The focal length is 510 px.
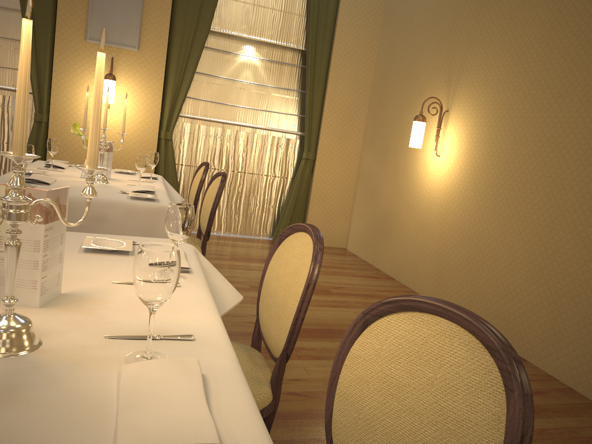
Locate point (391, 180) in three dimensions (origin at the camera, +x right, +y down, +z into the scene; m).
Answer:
(1.02, -0.45, 5.51)

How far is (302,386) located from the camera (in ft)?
8.59

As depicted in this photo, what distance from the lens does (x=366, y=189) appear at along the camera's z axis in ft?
19.9

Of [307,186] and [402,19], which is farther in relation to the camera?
[307,186]

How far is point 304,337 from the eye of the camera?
129 inches

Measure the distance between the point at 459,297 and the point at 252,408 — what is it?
363cm

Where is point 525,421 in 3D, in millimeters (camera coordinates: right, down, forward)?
(365, 317, 817)

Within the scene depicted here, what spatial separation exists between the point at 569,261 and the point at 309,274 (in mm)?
2385

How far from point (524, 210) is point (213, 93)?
370 cm

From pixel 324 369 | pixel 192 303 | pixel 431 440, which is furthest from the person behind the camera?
pixel 324 369

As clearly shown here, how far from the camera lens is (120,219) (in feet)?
9.50

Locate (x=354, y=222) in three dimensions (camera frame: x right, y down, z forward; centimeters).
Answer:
(71, 1, 630)

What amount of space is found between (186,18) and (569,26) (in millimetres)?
3733

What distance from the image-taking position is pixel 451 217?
14.5 ft

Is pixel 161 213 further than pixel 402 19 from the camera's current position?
No

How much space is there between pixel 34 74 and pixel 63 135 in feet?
2.11

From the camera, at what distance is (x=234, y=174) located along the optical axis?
19.9 ft

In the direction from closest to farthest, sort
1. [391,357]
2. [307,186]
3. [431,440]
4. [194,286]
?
[431,440] < [391,357] < [194,286] < [307,186]

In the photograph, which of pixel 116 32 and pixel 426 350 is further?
pixel 116 32

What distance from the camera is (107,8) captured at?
519 cm

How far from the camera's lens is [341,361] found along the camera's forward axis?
111cm

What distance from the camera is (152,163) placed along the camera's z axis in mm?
3923

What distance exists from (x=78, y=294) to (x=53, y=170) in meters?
2.79
